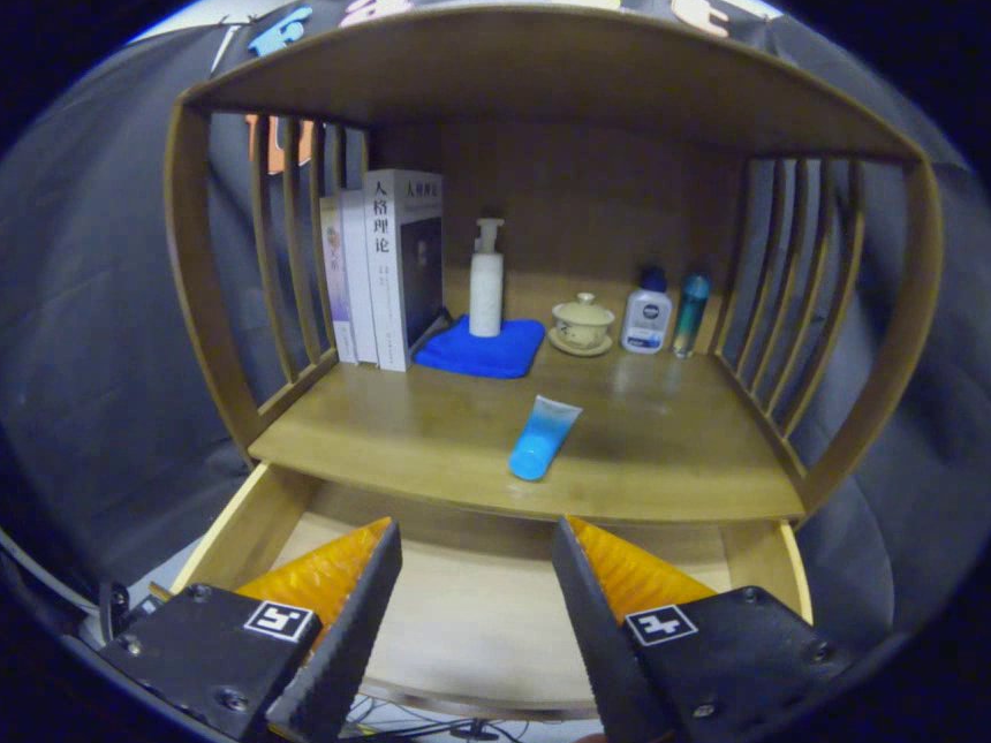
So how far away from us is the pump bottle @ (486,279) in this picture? 475 mm
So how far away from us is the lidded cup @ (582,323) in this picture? 440 mm
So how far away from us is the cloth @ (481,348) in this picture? 461 mm
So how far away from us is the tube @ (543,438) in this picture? 288 mm
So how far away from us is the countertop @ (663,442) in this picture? 316 mm
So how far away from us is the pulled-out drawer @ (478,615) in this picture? 272 mm
